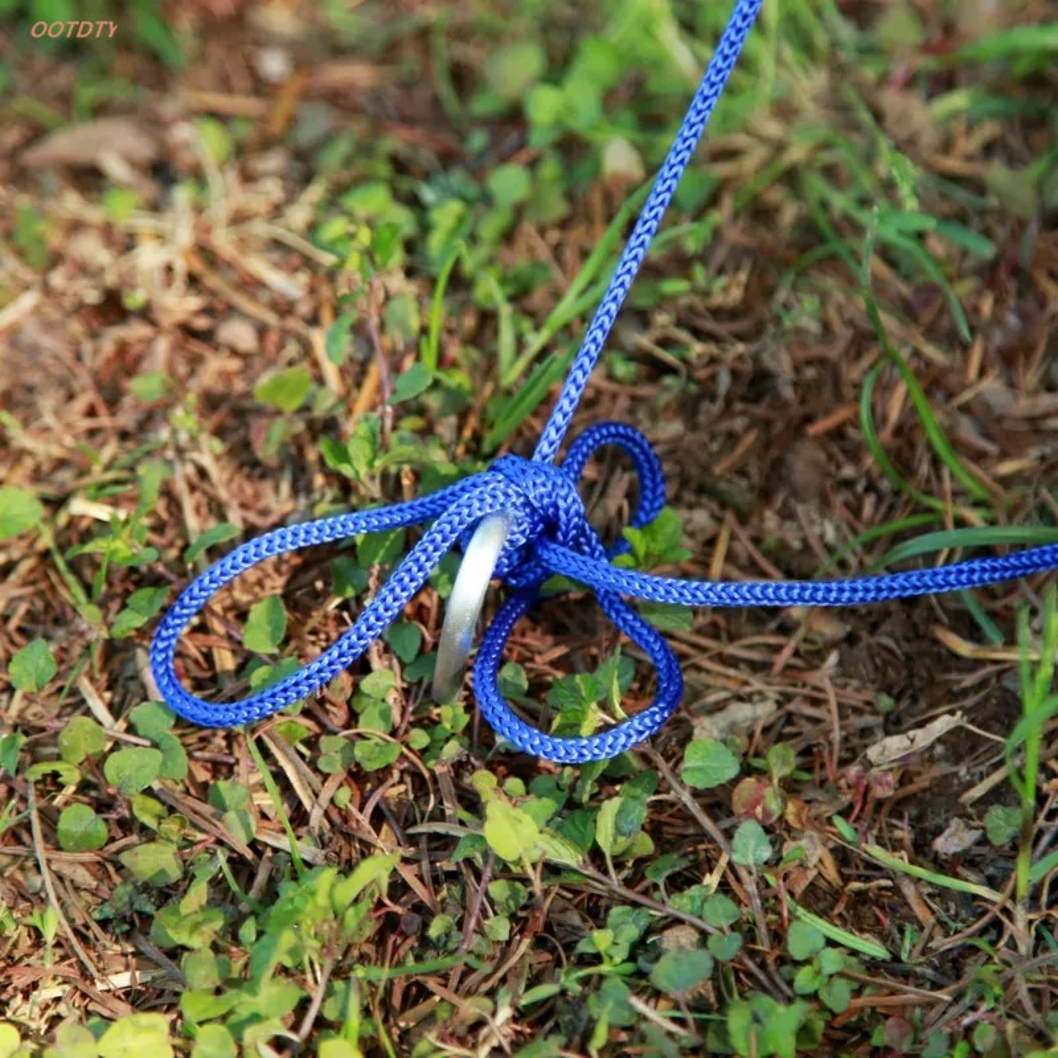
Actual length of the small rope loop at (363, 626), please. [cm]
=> 6.2
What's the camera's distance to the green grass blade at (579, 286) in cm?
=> 32.9
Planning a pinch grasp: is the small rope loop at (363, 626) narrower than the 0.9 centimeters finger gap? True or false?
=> false
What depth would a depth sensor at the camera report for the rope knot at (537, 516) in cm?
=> 28.2
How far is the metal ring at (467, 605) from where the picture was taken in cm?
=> 27.0
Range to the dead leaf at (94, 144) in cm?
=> 37.2
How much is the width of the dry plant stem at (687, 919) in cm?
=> 0.1
